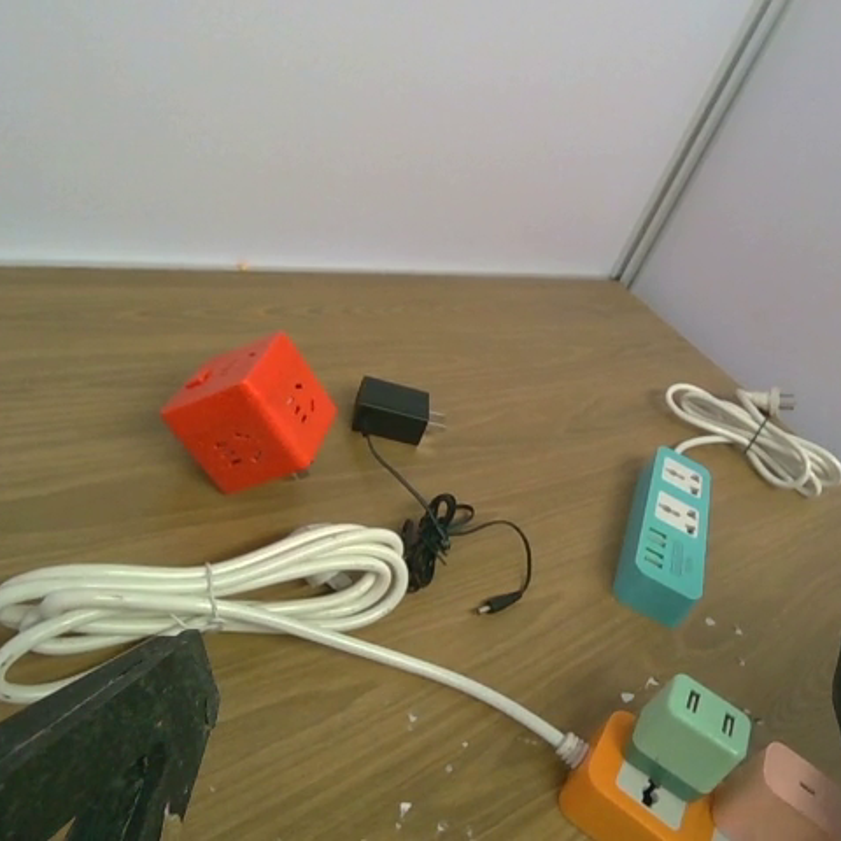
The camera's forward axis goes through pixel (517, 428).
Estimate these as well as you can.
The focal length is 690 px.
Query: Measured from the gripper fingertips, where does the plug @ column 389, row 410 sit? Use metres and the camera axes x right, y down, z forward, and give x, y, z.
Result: (-0.087, -0.046, 0.370)
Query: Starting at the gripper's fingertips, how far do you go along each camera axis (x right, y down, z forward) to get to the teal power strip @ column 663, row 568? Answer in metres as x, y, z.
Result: (0.093, 0.056, 0.347)
